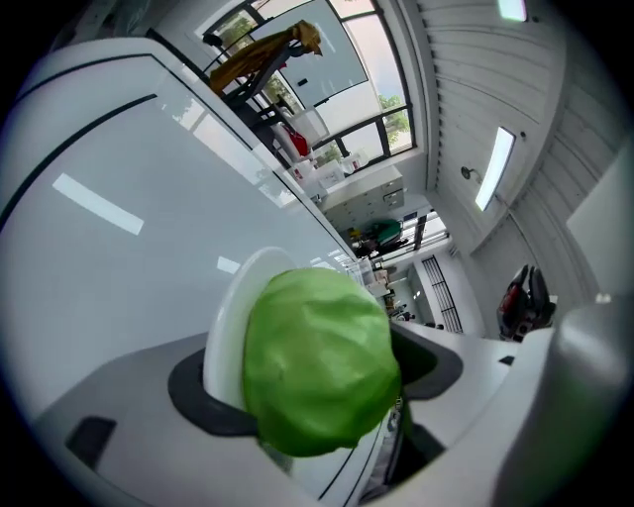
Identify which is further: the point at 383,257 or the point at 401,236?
the point at 383,257

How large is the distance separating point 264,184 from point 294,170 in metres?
2.35

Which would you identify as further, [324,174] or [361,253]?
[361,253]

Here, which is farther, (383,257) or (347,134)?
(383,257)

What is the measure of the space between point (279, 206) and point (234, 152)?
0.10 metres

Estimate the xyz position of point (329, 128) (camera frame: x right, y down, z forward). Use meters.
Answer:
(0.184, -2.148, 2.139)

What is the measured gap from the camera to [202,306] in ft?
0.30

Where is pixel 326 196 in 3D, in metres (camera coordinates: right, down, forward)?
(0.166, -1.206, 3.101)

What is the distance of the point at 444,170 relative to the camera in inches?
91.60

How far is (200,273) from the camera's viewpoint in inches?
3.83

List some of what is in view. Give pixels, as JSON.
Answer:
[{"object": "plate", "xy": [226, 328]}, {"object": "cabbage", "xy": [317, 361]}]

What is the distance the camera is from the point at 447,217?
9.106 ft

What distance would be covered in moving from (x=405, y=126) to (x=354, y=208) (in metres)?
1.98

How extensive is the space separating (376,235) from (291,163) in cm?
269.4

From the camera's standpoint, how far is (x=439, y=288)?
6333 millimetres

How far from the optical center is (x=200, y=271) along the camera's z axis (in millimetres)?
97

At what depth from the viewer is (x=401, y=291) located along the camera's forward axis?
7357mm

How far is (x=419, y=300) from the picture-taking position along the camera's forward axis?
6720 millimetres
